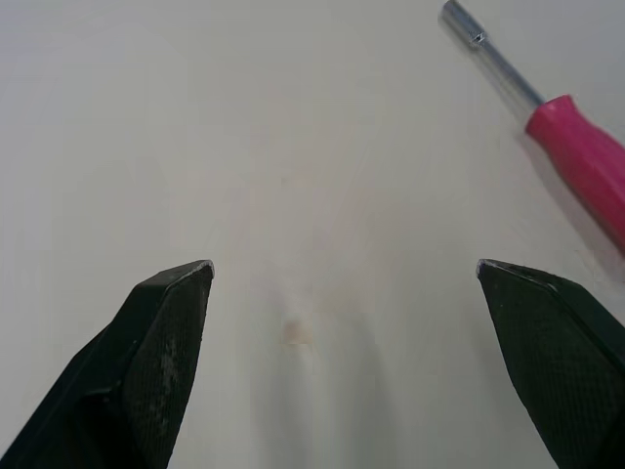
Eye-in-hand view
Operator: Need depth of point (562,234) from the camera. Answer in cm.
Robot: Around 16.3 cm.
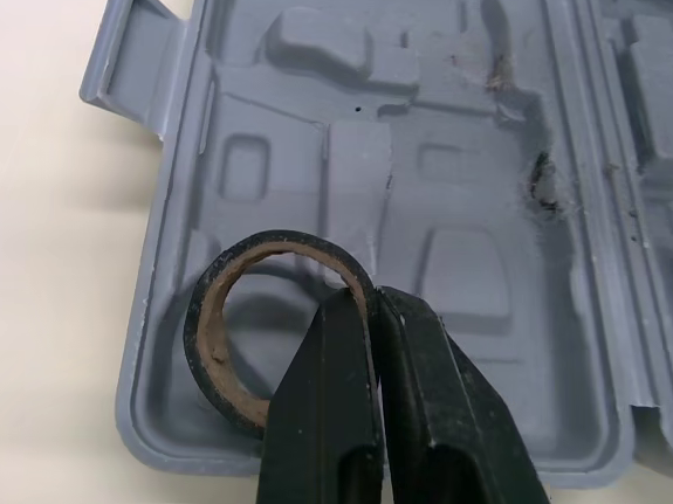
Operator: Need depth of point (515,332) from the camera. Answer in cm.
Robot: Around 13.2 cm.
